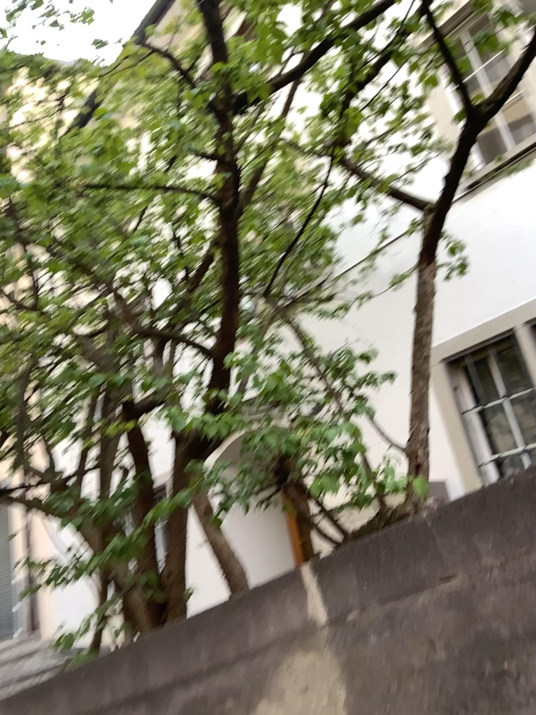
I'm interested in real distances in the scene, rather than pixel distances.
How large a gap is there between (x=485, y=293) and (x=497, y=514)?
363 cm

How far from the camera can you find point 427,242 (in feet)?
6.68

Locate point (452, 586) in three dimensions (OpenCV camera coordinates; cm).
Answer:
(39, 49, 126)

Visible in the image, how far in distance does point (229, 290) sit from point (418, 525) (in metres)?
1.07

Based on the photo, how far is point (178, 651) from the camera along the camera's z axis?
1656 millimetres

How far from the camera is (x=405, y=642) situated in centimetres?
129

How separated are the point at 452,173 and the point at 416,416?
2.49 feet

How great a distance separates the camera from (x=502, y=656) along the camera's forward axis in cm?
117

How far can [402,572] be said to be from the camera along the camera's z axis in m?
1.33

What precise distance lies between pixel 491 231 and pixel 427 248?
2.85 metres

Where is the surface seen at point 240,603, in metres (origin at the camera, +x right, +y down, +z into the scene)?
(-0.08, 0.65, 1.56)

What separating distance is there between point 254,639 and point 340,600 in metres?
0.28

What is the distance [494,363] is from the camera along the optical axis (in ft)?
15.0

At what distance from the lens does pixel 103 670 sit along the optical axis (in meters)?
1.84

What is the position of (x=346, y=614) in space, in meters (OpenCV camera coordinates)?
(0.18, 0.60, 1.38)

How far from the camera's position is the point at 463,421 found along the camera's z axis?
4.79 metres

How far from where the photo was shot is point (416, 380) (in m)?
2.01
